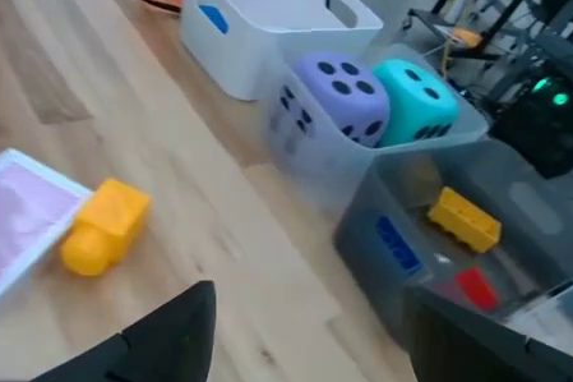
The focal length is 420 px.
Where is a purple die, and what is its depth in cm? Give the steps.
Position in the image: (342, 84)
Endpoints: (318, 52), (382, 132)
Size in the image = sqrt((382 - 318)**2 + (132 - 52)**2) = 102 px
Actual size ~ 8.8 cm
Depth = focal length * actual size / size in the image = 420 * 8.8 / 102 = 36.2 cm
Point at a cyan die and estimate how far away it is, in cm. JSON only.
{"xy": [425, 111], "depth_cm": 37.3}
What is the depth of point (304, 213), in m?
0.358
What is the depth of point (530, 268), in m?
0.397
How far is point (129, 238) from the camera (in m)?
0.262
